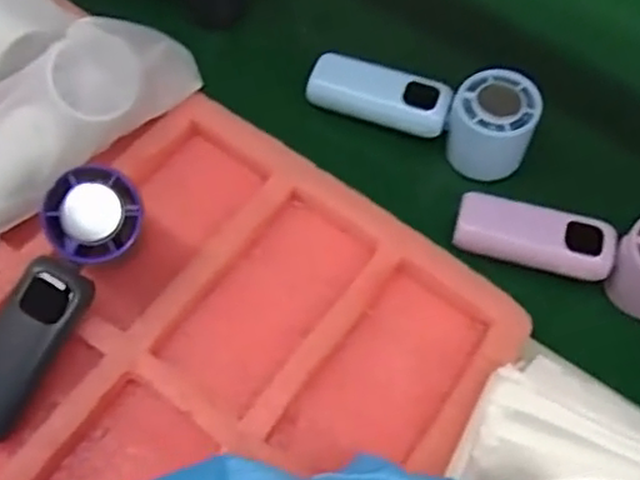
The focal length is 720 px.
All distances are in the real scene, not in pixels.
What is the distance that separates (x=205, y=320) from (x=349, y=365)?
0.091 metres

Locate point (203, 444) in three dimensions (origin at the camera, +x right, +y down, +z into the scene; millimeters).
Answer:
(-63, 110, 384)

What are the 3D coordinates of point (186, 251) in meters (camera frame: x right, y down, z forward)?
(-0.083, 0.007, 0.443)

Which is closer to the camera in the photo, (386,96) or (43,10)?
(43,10)

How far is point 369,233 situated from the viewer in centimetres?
44.8

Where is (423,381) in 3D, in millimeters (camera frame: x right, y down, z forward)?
(60, 84, 429)

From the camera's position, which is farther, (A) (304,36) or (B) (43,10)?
(A) (304,36)

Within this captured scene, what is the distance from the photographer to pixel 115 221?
1.211 feet

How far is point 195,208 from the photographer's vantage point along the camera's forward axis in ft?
1.485

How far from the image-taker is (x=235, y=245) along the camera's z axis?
434 millimetres

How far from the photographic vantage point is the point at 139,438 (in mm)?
392

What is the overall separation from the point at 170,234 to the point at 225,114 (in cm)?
8.7

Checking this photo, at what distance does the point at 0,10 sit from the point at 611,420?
431 mm

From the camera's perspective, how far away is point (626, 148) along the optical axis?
54.4 cm

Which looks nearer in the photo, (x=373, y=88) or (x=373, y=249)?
(x=373, y=249)

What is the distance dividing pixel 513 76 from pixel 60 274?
0.310m

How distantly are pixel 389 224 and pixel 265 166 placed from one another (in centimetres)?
8.7

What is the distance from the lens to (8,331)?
1.222ft

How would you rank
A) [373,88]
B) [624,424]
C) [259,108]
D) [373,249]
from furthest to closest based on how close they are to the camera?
[259,108], [373,88], [373,249], [624,424]

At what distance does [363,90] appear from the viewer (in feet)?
1.628

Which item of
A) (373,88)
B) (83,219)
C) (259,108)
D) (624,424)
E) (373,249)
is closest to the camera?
(83,219)

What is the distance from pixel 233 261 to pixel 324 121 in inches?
6.24

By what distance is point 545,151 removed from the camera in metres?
0.533
